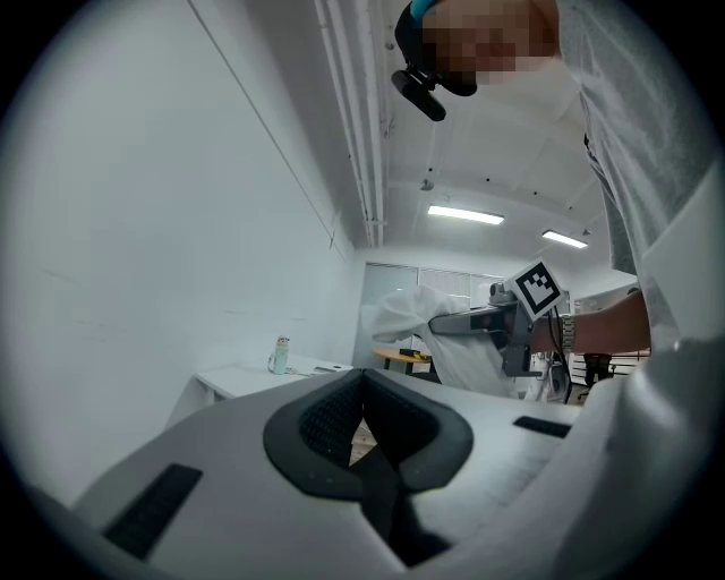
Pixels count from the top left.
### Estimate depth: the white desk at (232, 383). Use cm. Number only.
60.0

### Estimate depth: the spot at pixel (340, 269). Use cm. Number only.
271.6

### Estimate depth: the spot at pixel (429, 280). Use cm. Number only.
331.1

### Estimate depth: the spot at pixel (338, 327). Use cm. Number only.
277.3

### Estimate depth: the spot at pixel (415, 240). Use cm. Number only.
353.1

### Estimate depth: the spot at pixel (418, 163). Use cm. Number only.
250.2

